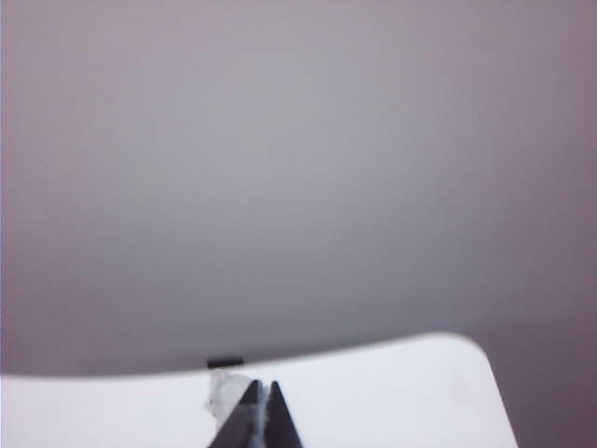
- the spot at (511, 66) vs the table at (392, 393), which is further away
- The spot at (511, 66)
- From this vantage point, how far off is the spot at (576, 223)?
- 67.9 cm
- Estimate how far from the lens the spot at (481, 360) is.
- 43.8 cm
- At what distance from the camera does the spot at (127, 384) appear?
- 53.3 cm
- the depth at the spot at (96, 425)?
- 48.2 cm
